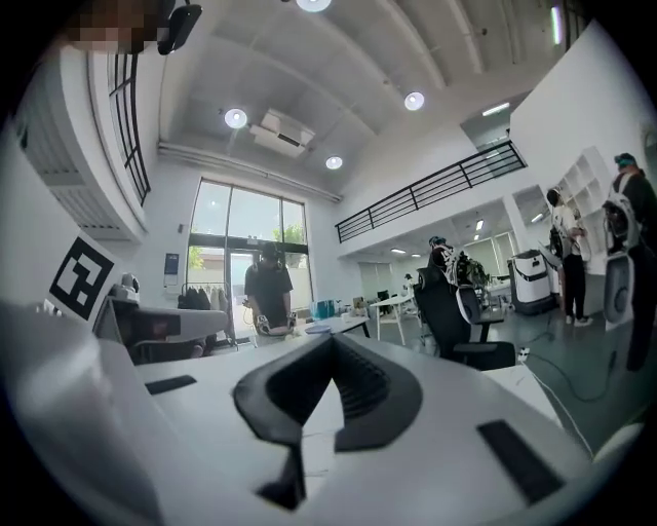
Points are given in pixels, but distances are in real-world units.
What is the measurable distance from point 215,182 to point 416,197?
225.64 inches

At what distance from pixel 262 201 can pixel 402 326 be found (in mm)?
5344

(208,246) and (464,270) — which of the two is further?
(208,246)

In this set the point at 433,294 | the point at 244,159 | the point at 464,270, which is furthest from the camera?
the point at 244,159

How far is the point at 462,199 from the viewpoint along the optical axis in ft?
9.383

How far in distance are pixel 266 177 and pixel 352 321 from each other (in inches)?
185.31

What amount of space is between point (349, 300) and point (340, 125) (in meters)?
6.043

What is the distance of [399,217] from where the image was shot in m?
4.118

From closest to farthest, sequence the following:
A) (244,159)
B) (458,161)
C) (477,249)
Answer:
(458,161), (244,159), (477,249)

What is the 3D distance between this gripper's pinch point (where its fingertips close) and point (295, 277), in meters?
4.813

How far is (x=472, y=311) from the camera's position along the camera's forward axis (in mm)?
1281

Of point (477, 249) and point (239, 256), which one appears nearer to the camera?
point (239, 256)

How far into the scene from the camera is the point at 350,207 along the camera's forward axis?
5679 mm

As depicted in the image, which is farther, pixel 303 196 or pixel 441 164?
pixel 303 196

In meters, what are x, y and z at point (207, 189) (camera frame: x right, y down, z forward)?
(-3.470, -1.991, 3.380)

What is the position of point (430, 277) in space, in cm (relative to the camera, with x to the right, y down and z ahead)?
(69.7, 11.8, 100.4)

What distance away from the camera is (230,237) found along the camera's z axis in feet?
11.915

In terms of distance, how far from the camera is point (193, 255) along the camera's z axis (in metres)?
2.960

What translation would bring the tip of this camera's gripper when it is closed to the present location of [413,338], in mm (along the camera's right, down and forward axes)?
(1424, 1316, 2309)

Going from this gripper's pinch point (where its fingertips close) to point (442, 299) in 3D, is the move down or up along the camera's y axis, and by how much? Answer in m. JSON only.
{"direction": "down", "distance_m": 0.242}

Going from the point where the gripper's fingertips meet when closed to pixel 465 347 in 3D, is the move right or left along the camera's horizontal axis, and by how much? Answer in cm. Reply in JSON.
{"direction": "right", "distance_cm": 70.6}

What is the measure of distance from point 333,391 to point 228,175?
519.1 centimetres

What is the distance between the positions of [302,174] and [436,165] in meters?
4.432

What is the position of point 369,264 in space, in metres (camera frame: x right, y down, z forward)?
(1.648, 0.143, 7.042)

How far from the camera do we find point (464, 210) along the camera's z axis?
284.4cm

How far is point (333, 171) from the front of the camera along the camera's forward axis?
5.924m

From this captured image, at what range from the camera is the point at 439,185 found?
3.366m
